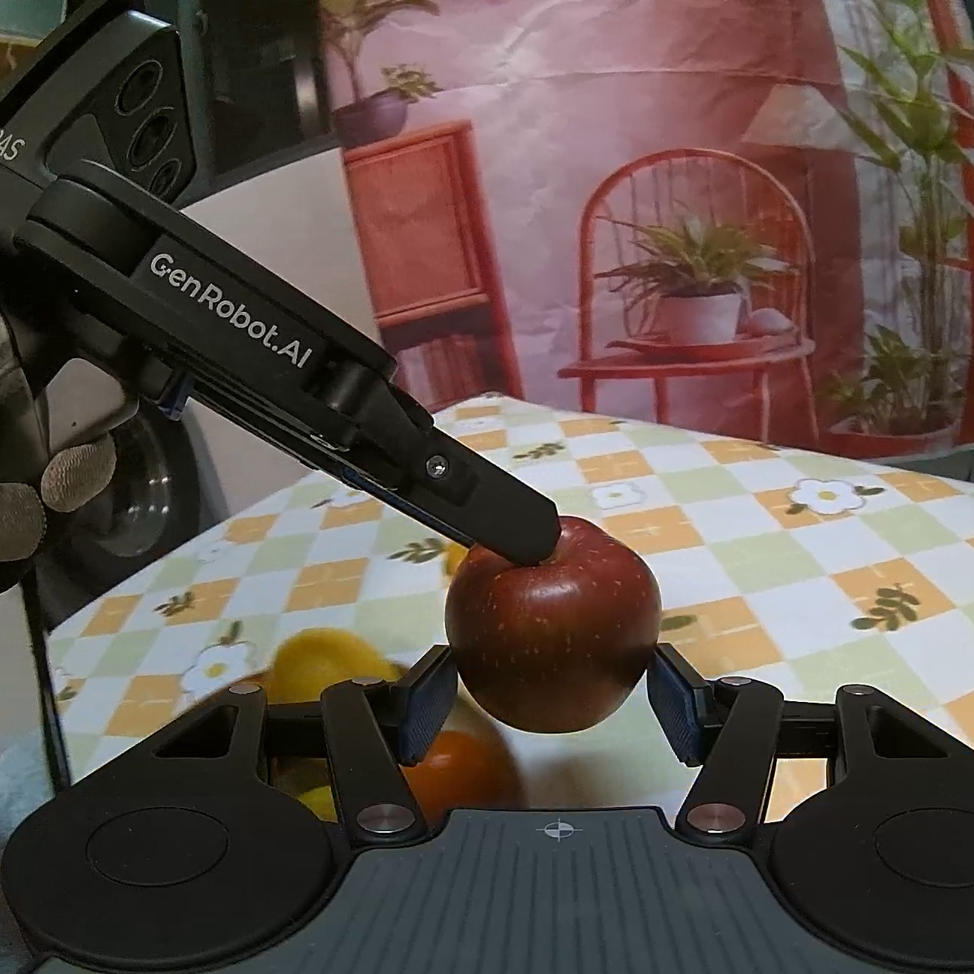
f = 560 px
width check, the apple at 550,642 vs 0.02 m: is it wider
[1] Yes [2] No
Answer:
1
Would you say the lemon at 313,660 or the apple at 550,642 is farther from the camera?
[1] the lemon [2] the apple
Answer:
1
